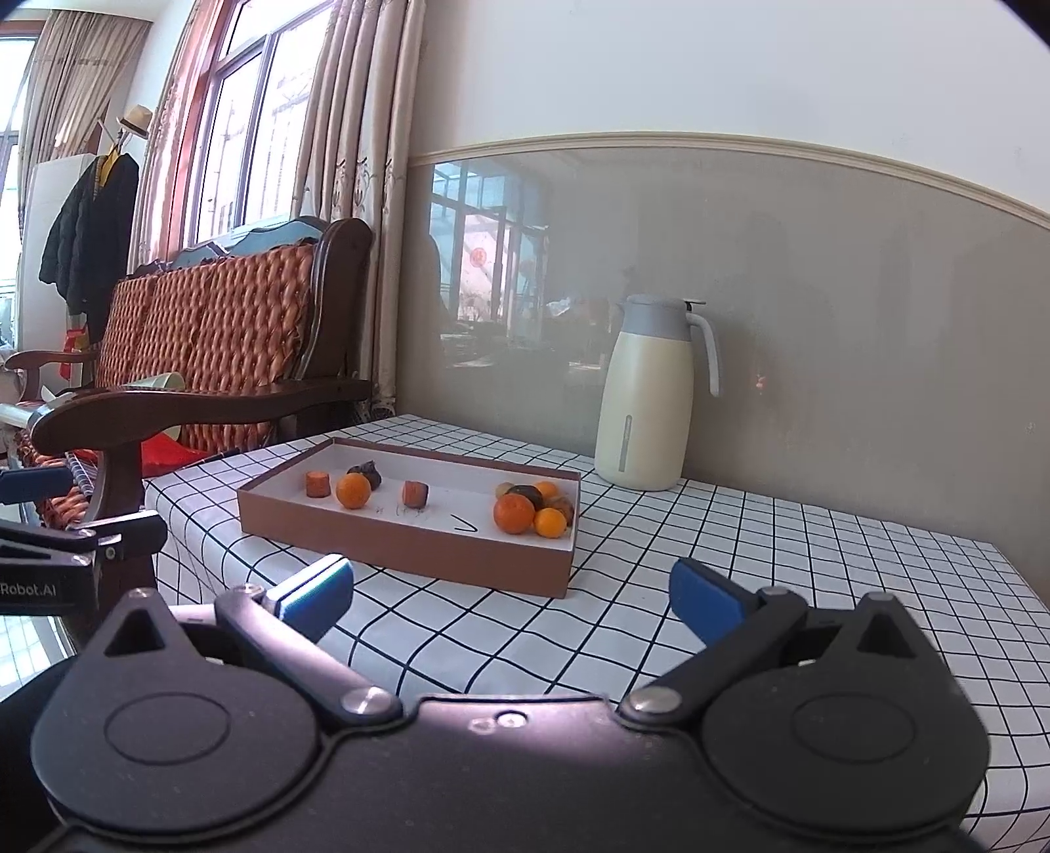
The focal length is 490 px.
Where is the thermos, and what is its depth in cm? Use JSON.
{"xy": [647, 401], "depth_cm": 64.9}
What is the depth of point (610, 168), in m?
0.74
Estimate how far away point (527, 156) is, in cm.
80.5
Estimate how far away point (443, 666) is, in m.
0.31
